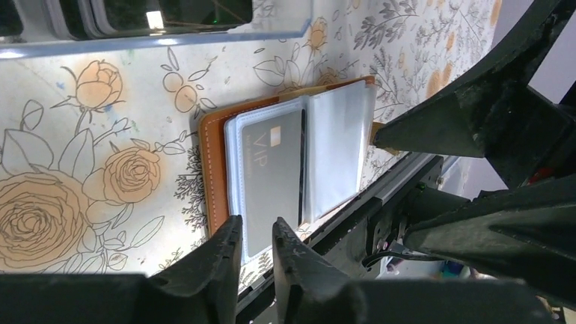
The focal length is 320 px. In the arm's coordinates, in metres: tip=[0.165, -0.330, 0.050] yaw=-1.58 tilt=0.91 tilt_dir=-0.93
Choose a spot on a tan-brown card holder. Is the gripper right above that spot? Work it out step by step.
Tan-brown card holder: pixel (213, 160)
Where the gripper would land: (208, 200)
Error right in the picture ≈ 0.004 m
Error up in the picture ≈ 0.022 m
Picture right, in the arm's axes = (cos(yaw), sin(yaw)) = (cos(-1.58), sin(-1.58)) = (-0.009, -1.000)
Picture up, in the arm's axes = (-sin(yaw), cos(yaw)) = (1.000, -0.009)
Move = error right × picture right + error up × picture up = 0.004 × (-0.009, -1.000) + 0.022 × (1.000, -0.009) = (0.022, -0.004) m
Target = tip + move = (0.165, -0.330) + (0.022, -0.004) = (0.187, -0.334) m
Length of the move = √(0.022² + (-0.004)²) = 0.022 m
Lined up (within 0.02 m)? 0.022 ≥ 0.02, so no
